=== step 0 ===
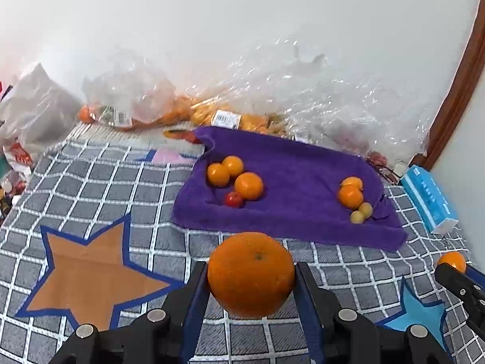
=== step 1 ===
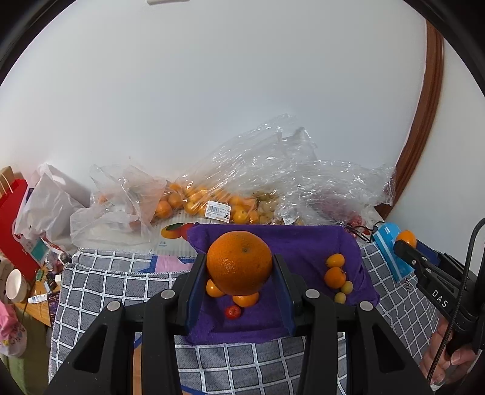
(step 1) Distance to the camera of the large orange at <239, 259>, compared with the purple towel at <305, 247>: closer.
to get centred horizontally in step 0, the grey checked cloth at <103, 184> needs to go right.
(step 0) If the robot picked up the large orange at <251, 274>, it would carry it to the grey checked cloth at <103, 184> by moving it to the left in the frame.
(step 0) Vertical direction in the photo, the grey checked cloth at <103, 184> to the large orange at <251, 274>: down.
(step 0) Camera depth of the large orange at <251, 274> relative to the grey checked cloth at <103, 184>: closer.
